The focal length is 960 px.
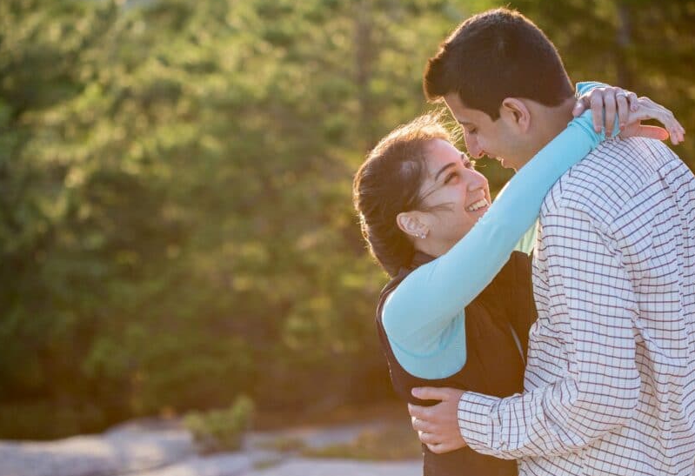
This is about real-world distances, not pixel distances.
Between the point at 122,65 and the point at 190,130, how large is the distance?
119 inches

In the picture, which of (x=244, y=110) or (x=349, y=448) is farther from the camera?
(x=244, y=110)

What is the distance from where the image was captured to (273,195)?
15116 mm

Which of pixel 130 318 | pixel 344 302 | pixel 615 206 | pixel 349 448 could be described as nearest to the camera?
pixel 615 206

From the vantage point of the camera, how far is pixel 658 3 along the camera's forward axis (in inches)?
417

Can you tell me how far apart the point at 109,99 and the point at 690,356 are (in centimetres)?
1539

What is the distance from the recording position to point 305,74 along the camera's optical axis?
45.7 ft

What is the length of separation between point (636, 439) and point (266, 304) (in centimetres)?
1421

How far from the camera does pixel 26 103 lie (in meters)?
14.4

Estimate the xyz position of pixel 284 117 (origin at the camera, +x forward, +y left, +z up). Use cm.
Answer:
(1429, 93, 177)

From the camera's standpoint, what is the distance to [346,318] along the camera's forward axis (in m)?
13.3

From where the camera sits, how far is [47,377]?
1780 cm

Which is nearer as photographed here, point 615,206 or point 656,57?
point 615,206

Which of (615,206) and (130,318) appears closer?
(615,206)

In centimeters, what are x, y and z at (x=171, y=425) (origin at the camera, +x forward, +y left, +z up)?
(1413, 256, -274)

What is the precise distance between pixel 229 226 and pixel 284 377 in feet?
8.29

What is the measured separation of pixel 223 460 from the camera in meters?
9.21

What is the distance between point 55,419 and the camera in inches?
643

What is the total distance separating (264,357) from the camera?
15.3m

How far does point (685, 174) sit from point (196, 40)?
19.7 meters

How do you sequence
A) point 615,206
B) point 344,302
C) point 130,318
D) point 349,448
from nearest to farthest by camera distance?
point 615,206
point 349,448
point 344,302
point 130,318

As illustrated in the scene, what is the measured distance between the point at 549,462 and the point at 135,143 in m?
14.8

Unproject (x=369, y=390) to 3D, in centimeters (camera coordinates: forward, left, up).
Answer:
(1549, -35, -245)
